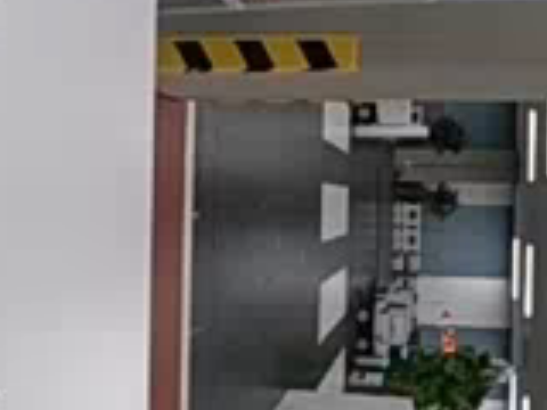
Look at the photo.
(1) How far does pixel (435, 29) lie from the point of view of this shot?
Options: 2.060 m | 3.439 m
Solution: 2.060 m
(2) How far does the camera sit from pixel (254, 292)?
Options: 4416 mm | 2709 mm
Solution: 4416 mm
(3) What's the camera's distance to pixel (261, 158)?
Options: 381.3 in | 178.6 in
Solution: 178.6 in
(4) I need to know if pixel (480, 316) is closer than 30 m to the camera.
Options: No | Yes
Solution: Yes
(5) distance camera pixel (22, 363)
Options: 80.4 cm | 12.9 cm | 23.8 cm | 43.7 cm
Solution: 43.7 cm
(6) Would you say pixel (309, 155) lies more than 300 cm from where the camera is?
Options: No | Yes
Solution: Yes
